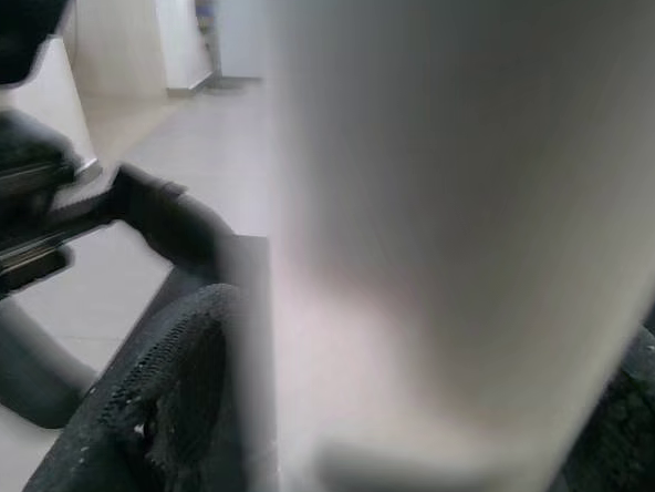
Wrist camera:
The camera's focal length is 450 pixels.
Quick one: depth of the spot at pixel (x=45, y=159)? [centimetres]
14.8 centimetres.
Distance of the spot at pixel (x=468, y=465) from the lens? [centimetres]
6.5 centimetres.
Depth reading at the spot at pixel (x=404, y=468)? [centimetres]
6.5 centimetres.
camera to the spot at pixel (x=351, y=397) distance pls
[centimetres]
6.3 centimetres.
